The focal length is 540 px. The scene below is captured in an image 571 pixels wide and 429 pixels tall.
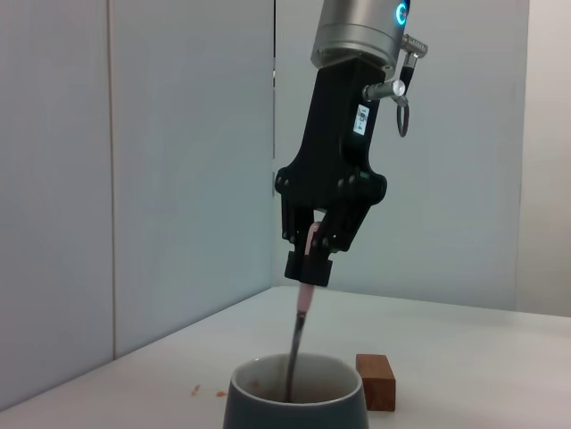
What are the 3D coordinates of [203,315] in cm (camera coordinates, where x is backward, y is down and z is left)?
(-77.2, 14.1, 10.7)

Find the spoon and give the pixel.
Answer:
(297, 336)

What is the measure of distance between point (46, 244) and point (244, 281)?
1.335 ft

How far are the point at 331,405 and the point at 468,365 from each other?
13.71 inches

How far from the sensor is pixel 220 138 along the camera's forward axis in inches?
31.30

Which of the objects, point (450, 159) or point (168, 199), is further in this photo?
point (450, 159)

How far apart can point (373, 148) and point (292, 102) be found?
165 millimetres

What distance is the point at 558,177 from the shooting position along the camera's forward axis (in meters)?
1.962

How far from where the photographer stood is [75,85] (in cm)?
54.1

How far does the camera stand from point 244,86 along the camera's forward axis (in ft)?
2.807

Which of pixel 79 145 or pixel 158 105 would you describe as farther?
pixel 158 105

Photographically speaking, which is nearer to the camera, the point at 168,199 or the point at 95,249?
the point at 95,249

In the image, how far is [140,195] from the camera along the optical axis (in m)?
0.638

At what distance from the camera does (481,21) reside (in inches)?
32.77

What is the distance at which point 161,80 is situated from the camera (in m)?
0.665

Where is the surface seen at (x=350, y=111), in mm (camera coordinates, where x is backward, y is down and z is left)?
(-354, -69, -46)

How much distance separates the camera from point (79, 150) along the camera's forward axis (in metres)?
0.550

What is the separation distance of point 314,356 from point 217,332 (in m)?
0.368
